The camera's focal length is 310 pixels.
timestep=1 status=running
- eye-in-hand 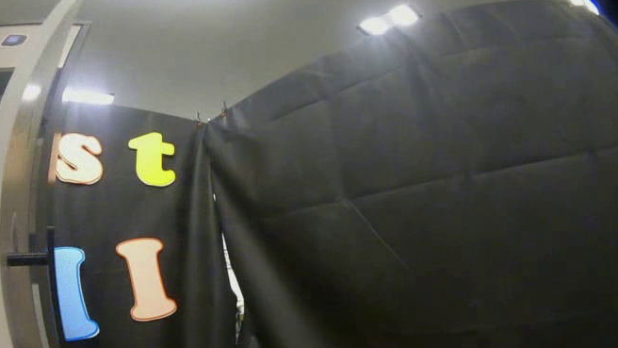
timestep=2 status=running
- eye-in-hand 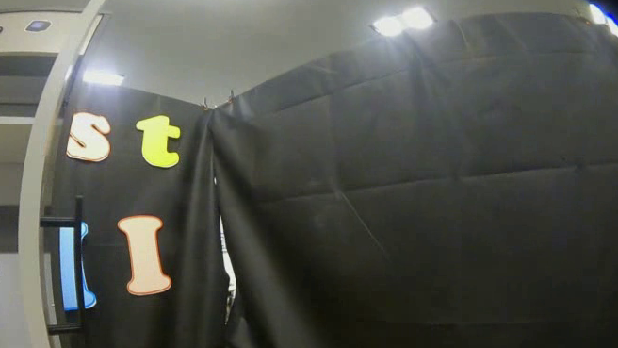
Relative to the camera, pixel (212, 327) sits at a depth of 37.2 in.
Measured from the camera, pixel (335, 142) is 34.8 in away.
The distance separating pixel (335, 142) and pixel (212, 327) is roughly 34.3 in.
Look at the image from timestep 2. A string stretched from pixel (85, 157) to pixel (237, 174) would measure 22.6 in.
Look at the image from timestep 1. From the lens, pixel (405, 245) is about 25.9 in away.
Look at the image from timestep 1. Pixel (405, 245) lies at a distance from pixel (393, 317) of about 7.8 in.
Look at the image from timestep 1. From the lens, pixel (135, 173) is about 38.6 in away.
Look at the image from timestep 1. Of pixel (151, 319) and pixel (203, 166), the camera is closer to pixel (151, 319).
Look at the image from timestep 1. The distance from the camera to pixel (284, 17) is 84.1 in.
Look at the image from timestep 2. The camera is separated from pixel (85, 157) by 32.7 in.
